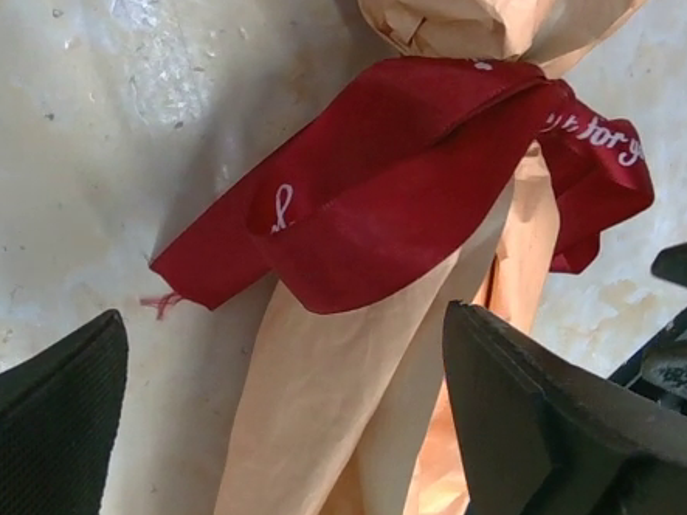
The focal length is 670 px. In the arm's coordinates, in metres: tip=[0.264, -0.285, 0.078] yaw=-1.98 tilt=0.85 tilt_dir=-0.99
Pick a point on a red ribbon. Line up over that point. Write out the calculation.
Red ribbon: at (371, 196)
Going straight down, the gripper lands at: (192, 271)
Gap right in the picture ≈ 0.014 m
Gap up in the picture ≈ 0.029 m
Picture right, in the arm's axes = (cos(yaw), sin(yaw)) = (cos(-1.98), sin(-1.98)) = (-0.398, -0.917)
Picture up, in the arm's axes = (-sin(yaw), cos(yaw)) = (0.917, -0.398)
Move = gap right × picture right + gap up × picture up = 0.014 × (-0.398, -0.917) + 0.029 × (0.917, -0.398) = (0.021, -0.024) m
Goal = tip + move = (0.264, -0.285) + (0.021, -0.024) = (0.285, -0.309) m
Length of the move = √(0.021² + (-0.024)²) = 0.032 m
Lined up already (within 0.02 m)? 0.032 ≥ 0.02, so no
